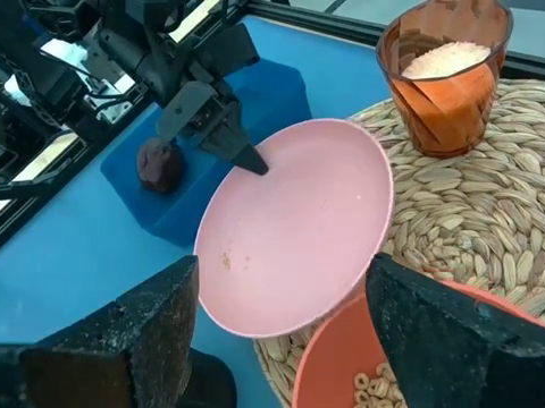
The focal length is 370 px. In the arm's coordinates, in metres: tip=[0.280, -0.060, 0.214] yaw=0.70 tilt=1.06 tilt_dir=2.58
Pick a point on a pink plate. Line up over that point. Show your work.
Pink plate: pixel (294, 226)
Where the gripper would land: (401, 383)
Offset right in the picture ≈ -0.051 m
Offset up in the picture ≈ 0.120 m
Picture right, in the arm's axes = (cos(yaw), sin(yaw)) = (cos(0.70), sin(0.70)) = (0.765, 0.644)
Picture up, in the arm's axes = (-sin(yaw), cos(yaw)) = (-0.644, 0.765)
Move = offset right × picture right + offset up × picture up = -0.051 × (0.765, 0.644) + 0.120 × (-0.644, 0.765) = (-0.116, 0.059) m
New position = tip + move = (0.280, -0.060) + (-0.116, 0.059) = (0.164, -0.001) m
Length of the move = √((-0.116)² + 0.059²) = 0.130 m
Lined up before the move (within 0.02 m)? 0.130 ≥ 0.02, so no
